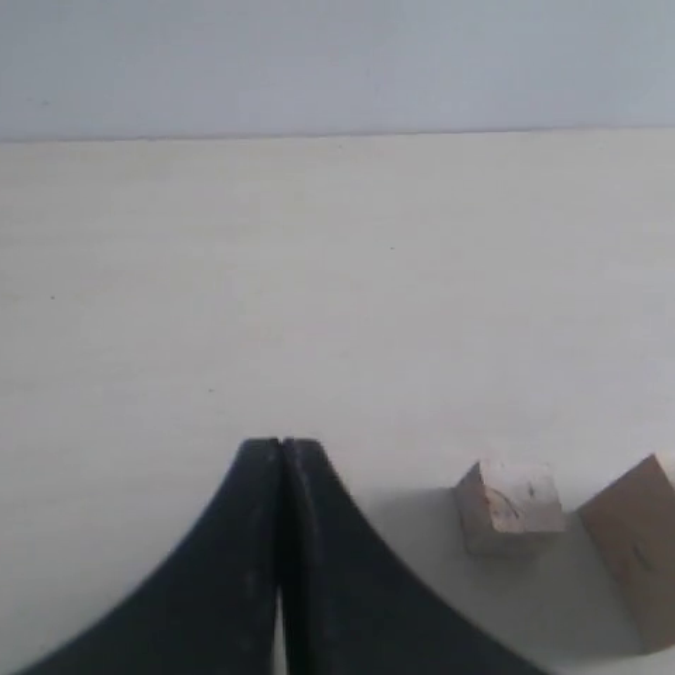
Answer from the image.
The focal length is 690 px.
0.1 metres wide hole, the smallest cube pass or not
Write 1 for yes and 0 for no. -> 1
